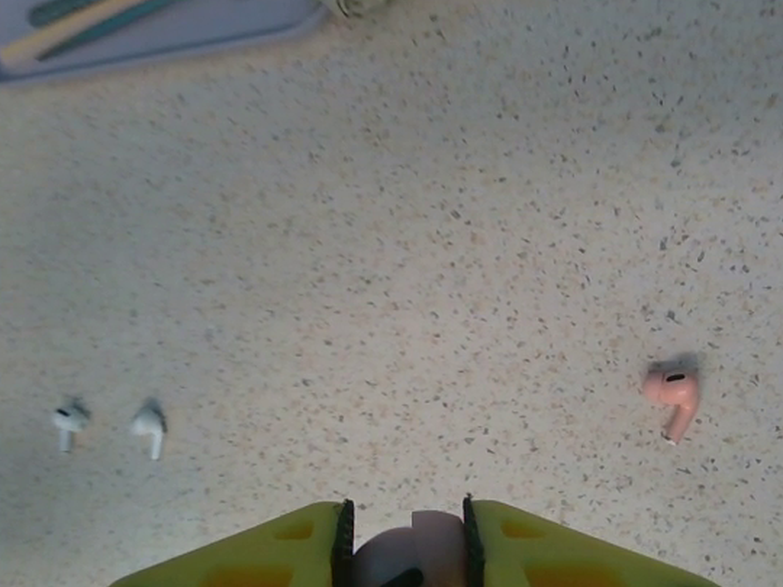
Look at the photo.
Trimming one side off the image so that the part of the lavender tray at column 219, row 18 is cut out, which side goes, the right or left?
left

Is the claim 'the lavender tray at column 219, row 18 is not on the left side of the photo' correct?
no

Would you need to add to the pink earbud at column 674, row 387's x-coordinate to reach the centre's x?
no

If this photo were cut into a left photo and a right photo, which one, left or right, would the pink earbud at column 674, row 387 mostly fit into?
right

